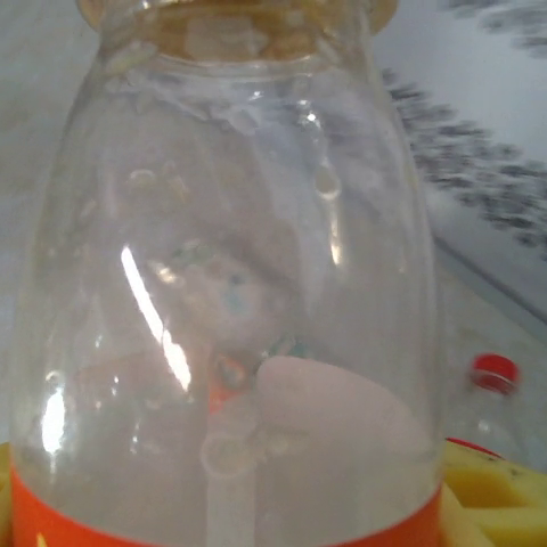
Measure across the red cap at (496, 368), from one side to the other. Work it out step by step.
Physical size ≈ 2.6 cm
Opposite edges: (490, 390), (500, 356)
Size in the image = sqrt((500 - 490)^2 + (390 - 356)^2) = 35 px
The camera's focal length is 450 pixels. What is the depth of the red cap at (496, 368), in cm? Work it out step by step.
Distance from the camera = focal length * physical size / size in the image = 450 * 2.6 / 35 = 33.4 cm
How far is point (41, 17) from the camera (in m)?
0.57
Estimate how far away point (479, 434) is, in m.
0.34
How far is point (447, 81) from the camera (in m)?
0.36
